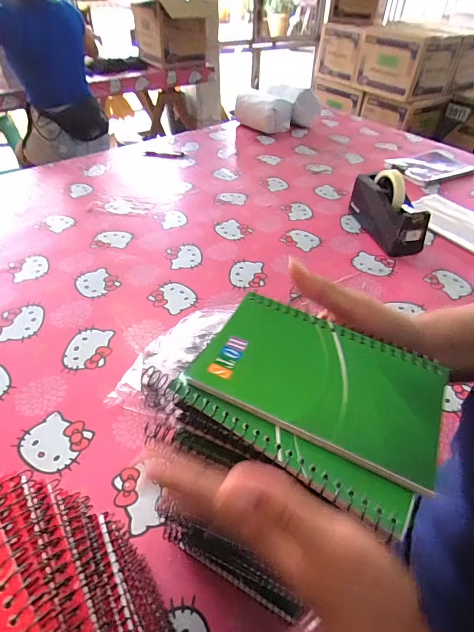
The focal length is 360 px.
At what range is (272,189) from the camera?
3.192 feet

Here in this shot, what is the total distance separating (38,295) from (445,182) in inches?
41.72

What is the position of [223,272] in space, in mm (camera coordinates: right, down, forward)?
(-28, -85, 713)

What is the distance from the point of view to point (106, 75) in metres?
1.778

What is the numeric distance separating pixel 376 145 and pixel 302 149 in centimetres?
26.6

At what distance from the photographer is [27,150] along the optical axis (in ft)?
5.243

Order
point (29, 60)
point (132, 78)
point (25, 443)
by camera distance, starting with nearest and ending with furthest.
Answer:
point (25, 443), point (29, 60), point (132, 78)

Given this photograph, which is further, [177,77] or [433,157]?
[177,77]

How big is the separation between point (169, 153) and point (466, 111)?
2.066 metres

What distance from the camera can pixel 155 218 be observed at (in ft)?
2.802

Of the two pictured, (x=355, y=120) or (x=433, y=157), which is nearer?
(x=433, y=157)

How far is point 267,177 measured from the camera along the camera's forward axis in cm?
101.5

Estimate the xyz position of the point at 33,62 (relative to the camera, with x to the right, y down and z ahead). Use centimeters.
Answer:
(-72.6, -89.9, 127.0)

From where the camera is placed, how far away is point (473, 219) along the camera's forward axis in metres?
0.872

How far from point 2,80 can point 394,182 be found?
1.890 meters

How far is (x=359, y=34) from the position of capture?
2142 mm

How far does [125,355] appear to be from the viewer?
1.856ft

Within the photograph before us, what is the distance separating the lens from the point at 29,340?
58.2 centimetres

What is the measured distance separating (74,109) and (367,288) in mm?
1411

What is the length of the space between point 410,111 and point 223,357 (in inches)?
96.29

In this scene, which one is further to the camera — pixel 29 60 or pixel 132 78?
pixel 132 78

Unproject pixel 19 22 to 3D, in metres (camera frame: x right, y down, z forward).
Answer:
(-0.707, -0.953, 1.157)

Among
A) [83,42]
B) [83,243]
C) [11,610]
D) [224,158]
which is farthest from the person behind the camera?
[83,42]
